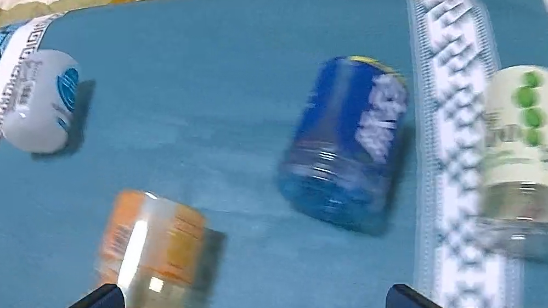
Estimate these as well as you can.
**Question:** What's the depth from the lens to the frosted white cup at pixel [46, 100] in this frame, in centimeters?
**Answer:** Approx. 29.5cm

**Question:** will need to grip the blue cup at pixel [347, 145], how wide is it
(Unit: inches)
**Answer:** Approx. 2.4in

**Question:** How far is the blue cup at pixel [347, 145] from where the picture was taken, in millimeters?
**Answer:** Approx. 213mm

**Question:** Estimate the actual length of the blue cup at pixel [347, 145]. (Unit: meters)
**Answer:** Approx. 0.104m

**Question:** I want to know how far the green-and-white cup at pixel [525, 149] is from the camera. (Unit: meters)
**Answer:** Approx. 0.189m

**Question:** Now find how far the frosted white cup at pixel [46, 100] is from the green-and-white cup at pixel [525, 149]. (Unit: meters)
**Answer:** Approx. 0.338m

